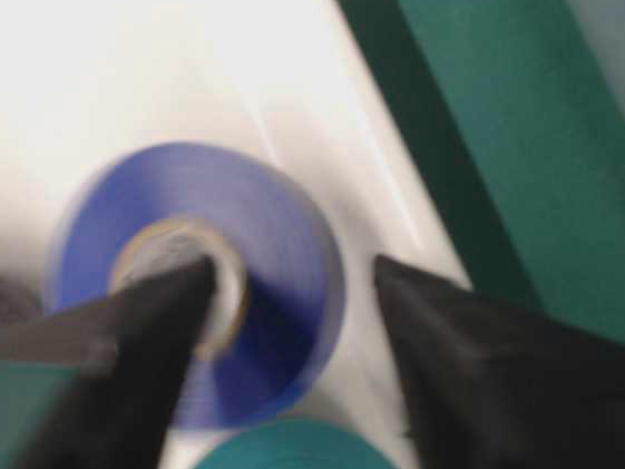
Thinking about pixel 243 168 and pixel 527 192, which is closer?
pixel 243 168

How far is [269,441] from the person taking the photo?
0.622ft

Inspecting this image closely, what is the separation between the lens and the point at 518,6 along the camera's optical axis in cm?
25.1

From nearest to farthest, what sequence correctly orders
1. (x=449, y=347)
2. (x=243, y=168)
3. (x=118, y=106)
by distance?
(x=449, y=347), (x=243, y=168), (x=118, y=106)

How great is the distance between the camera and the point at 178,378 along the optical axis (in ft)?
0.440

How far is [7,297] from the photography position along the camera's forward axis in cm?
18.9

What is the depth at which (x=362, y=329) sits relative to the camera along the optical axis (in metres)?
0.216

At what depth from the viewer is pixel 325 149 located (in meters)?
0.210

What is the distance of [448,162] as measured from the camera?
0.772ft

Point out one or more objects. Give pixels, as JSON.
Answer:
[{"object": "blue roll", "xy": [283, 270]}]

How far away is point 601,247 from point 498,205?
0.036m

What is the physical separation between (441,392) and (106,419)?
5.0 centimetres

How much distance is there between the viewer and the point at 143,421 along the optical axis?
0.120m

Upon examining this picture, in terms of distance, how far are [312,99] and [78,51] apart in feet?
0.258

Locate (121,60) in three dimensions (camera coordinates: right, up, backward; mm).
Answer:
(-60, 55, -229)

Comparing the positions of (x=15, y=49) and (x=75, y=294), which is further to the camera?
(x=15, y=49)

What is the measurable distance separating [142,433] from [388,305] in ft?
0.174

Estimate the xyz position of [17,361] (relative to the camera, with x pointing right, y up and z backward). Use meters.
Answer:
(-0.036, -0.015, -0.087)
